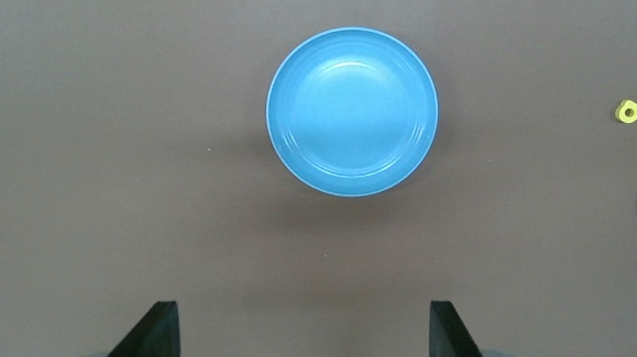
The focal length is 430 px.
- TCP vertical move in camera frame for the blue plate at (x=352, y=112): up
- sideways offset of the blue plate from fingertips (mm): 34 right
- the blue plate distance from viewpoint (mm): 506
